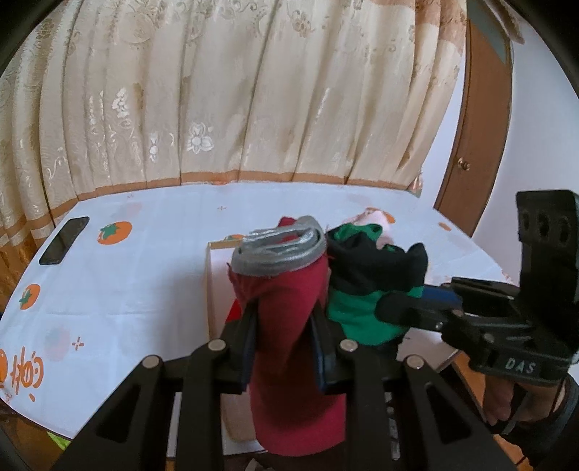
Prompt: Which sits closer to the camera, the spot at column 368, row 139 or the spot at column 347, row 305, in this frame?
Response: The spot at column 347, row 305.

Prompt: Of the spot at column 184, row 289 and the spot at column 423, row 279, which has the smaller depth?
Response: The spot at column 423, row 279.

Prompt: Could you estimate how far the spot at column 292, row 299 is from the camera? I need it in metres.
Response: 0.097 m.

